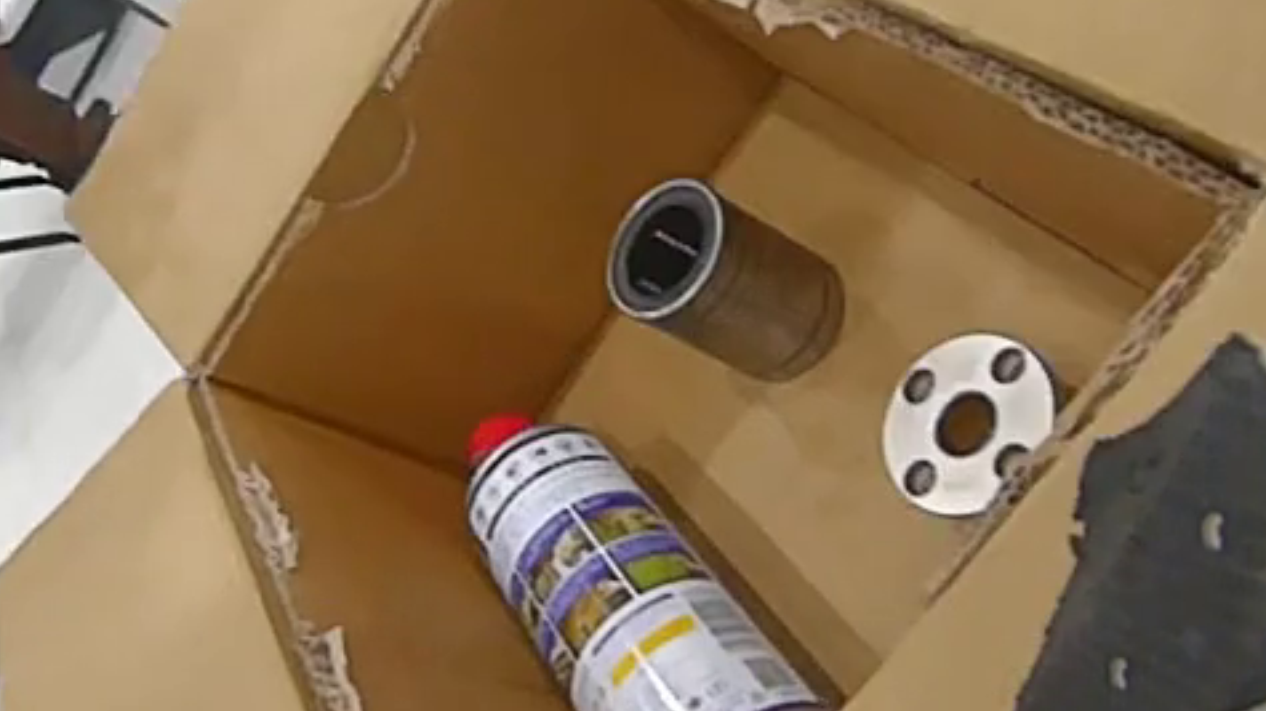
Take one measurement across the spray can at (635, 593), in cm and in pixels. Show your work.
Real size ≈ 6.1 cm
Endpoints: (541, 657), (696, 554)
Apparent size = sqrt((696 - 541)^2 + (657 - 554)^2) = 186 px
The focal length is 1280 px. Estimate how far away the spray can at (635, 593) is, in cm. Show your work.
Distance from the camera = focal length * real size / apparent size = 1280 * 6.1 / 186 = 42.0 cm
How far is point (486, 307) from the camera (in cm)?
53.4
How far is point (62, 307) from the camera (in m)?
3.042
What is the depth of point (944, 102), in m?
0.313
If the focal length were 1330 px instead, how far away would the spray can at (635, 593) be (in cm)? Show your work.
Distance from the camera = focal length * real size / apparent size = 1330 * 6.1 / 186 = 43.6 cm
